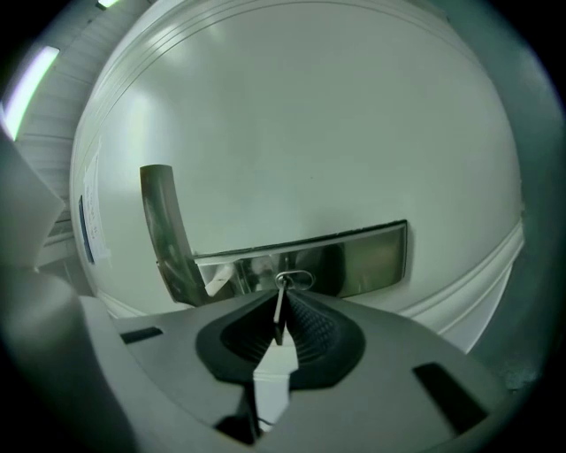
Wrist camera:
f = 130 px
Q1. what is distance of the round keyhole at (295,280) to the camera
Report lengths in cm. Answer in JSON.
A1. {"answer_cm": 12.6}

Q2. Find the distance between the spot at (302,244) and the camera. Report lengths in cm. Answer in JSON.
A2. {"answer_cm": 12.5}

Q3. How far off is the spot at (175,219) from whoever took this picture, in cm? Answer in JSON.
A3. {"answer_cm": 8.1}

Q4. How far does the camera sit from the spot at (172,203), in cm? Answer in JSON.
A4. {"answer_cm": 7.9}

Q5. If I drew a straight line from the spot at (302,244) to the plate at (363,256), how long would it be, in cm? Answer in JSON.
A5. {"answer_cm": 6.2}

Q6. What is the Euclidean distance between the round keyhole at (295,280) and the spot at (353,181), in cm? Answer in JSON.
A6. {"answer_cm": 11.0}

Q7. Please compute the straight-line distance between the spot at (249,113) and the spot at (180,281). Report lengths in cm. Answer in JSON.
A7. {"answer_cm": 16.4}

